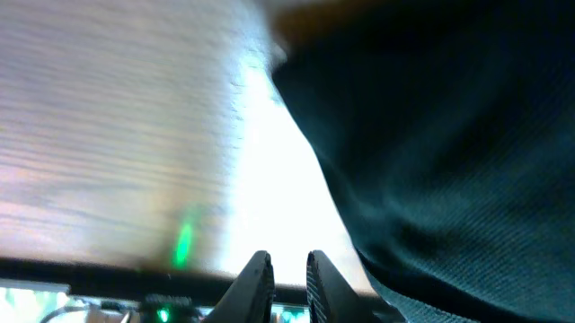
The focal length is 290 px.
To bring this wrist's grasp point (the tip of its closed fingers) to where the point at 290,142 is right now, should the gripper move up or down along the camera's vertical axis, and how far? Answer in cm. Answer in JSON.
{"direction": "up", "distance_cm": 4.1}

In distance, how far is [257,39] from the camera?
7.5cm

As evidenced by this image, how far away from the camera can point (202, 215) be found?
172 millimetres

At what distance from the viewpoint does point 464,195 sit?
0.062 metres

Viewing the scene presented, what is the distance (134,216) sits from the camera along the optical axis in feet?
0.588

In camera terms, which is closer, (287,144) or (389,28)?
(389,28)

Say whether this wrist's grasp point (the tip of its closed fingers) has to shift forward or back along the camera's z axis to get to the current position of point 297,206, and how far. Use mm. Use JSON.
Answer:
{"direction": "forward", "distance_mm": 59}

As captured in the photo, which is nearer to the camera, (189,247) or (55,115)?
(55,115)

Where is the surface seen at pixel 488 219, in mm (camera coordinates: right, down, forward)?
(41, 12, 61)

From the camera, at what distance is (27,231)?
0.711ft

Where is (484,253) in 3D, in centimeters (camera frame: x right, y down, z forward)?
(4.3, 2.0, 6.4)

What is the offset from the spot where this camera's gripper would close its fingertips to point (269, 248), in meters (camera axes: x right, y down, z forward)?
(-0.014, 0.030, 0.120)

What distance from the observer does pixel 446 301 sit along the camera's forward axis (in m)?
0.077

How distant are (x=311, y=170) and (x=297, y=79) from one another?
5.0cm

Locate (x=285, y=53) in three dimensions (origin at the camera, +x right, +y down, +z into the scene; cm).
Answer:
(-0.1, -2.9, 7.8)

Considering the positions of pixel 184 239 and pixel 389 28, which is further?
pixel 184 239

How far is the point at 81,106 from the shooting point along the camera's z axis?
0.100 metres

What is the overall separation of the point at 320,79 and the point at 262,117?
0.089ft

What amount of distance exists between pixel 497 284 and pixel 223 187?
11.1 centimetres

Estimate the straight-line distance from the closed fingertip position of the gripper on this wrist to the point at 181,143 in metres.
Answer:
0.062

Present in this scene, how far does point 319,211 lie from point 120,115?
0.103 meters

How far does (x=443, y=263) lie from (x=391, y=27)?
5.9 cm

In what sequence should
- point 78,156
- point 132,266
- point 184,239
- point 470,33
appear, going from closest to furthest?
point 470,33
point 78,156
point 184,239
point 132,266

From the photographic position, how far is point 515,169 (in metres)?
0.055

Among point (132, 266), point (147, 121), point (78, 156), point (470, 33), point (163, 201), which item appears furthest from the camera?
point (132, 266)

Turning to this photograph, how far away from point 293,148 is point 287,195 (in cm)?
3.8

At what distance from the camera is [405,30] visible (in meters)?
0.069
